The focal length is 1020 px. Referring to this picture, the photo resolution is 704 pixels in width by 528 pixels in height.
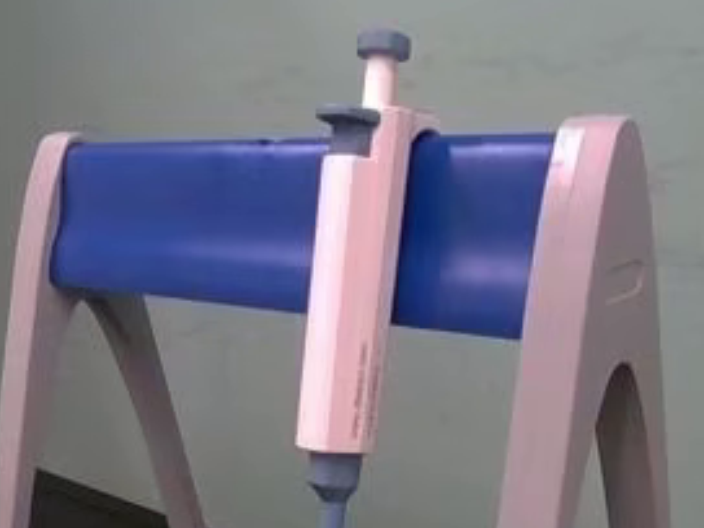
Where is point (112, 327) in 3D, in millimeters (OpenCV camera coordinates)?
(-127, 34, 535)

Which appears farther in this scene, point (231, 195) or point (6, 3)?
point (6, 3)

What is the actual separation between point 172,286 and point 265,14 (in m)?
0.557

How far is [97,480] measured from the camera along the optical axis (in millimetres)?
1268

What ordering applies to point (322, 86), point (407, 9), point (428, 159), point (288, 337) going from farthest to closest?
point (288, 337), point (322, 86), point (407, 9), point (428, 159)

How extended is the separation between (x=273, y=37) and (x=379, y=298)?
63.5cm

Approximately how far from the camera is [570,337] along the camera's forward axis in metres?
0.321

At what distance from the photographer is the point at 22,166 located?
1.243 metres

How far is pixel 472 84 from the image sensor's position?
822 millimetres

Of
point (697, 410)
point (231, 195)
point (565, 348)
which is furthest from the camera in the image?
point (697, 410)

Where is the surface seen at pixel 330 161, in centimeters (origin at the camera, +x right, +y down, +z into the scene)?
(-0.8, -3.4, 35.3)

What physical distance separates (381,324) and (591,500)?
49.7 centimetres

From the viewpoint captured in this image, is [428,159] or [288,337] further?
[288,337]

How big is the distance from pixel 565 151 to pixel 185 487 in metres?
0.337

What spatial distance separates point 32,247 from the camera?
0.493 m

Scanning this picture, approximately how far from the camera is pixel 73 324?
1.252 metres

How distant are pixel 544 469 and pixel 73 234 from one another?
0.270 m

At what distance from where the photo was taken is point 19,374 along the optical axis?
48.6 centimetres

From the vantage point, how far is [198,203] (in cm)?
43.9

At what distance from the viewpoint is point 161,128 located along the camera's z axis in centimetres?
106.4

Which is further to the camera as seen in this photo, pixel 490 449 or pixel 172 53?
pixel 172 53

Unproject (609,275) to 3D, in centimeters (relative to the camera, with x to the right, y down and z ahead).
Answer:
(8.1, 0.4, 33.0)

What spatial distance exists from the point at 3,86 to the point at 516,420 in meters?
1.058
